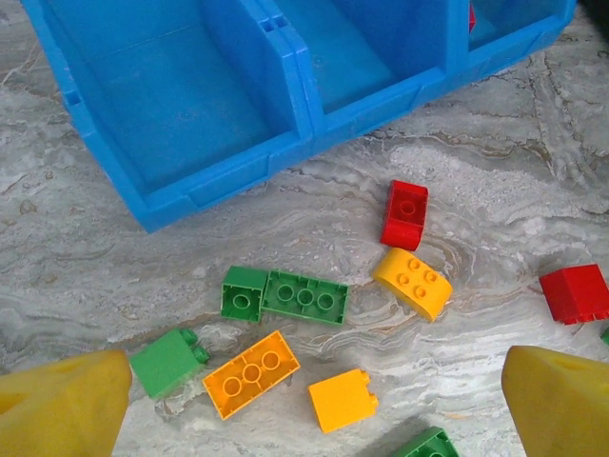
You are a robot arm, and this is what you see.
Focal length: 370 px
1. left or right for the orange block @ x=240, y=381
Format: JSON
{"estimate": "left"}
2. Operator here: in the gripper camera, should I jog up or down to aim at the orange block @ x=240, y=381? Format: JSON
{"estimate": "down"}
3. How far are you from the small green brick @ x=244, y=283? Measure from the fingertips. Report lengths in cm. Format: JSON
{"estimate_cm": 19.7}
